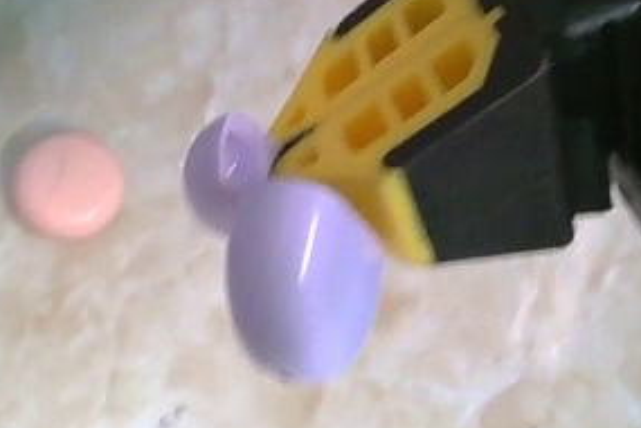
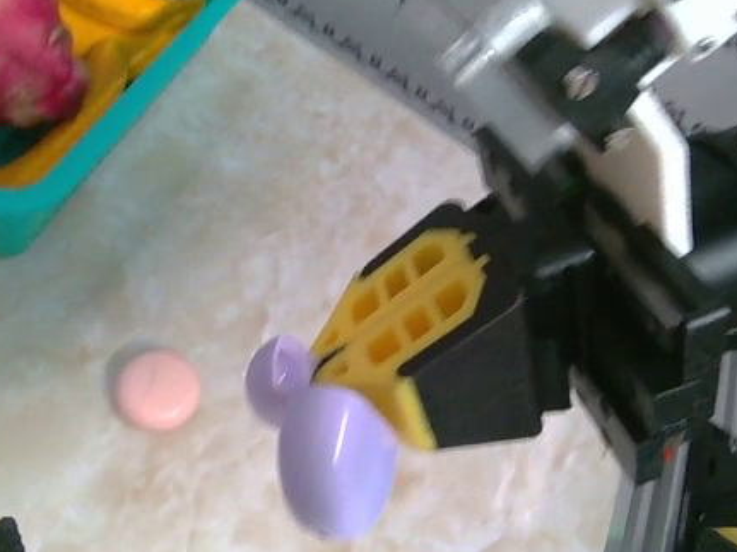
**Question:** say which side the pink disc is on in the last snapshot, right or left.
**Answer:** left

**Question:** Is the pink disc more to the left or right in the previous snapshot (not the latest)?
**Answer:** left

